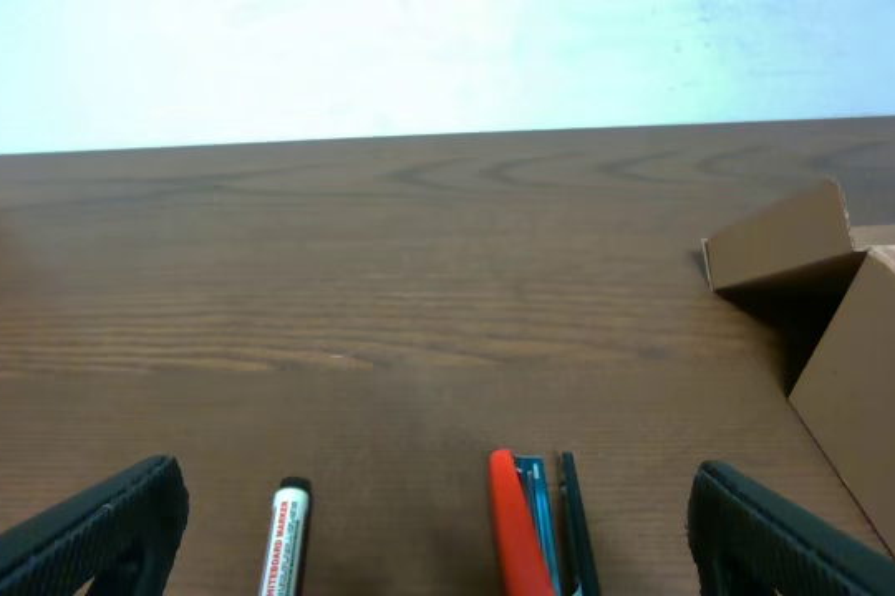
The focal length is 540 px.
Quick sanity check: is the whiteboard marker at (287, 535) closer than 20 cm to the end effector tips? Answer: yep
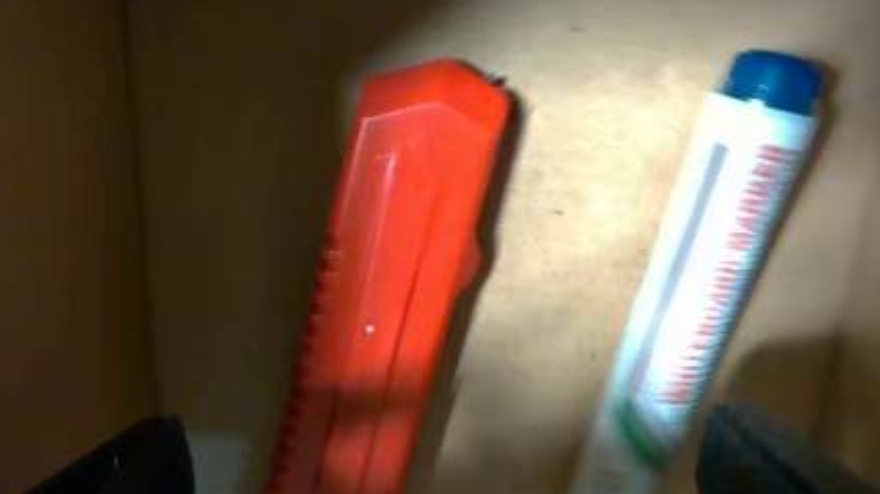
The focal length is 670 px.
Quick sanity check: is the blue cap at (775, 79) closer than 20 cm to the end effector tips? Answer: yep
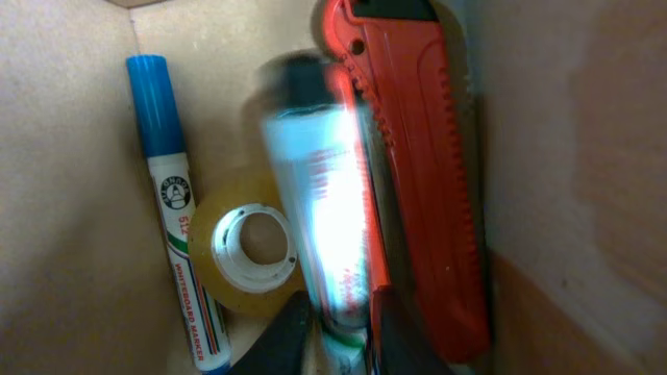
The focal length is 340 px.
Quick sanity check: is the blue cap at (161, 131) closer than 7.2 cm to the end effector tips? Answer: nope
